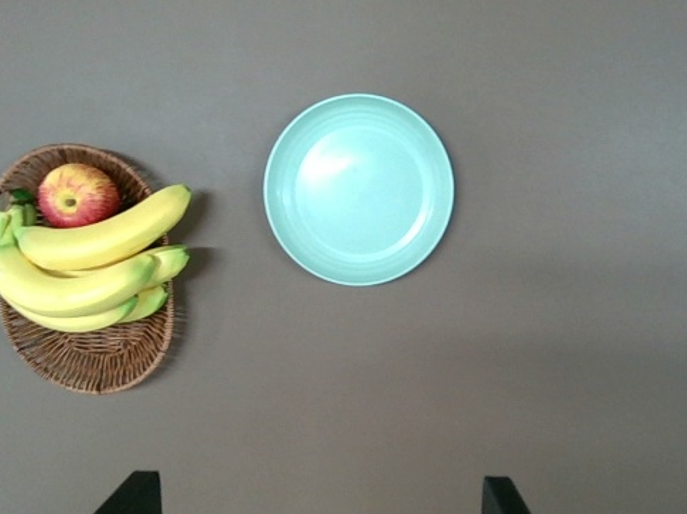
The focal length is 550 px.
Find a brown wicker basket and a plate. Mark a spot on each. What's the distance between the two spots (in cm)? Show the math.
Brown wicker basket: pixel (105, 360), depth ~ 64.1 cm
Plate: pixel (359, 194), depth ~ 59.2 cm
Gap across the image ~ 35.2 cm
Depth gap = 64.1 - 59.2 = 4.9 cm
Distance = sqrt(gap across the image**2 + depth gap**2) = sqrt(35.2**2 + 4.9**2) = 35.5 cm
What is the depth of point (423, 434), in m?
0.646
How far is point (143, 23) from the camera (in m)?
0.575
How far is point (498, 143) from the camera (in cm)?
57.8
